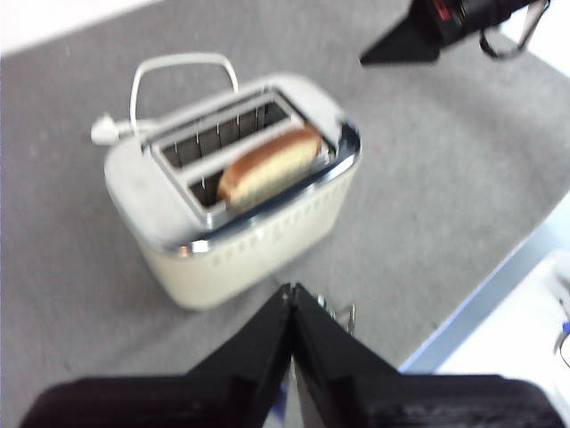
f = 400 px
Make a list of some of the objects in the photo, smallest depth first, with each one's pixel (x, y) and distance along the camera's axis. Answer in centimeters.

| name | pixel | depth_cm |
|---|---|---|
| bread slice | [259, 172] | 35.7 |
| cream toaster | [161, 176] | 37.4 |

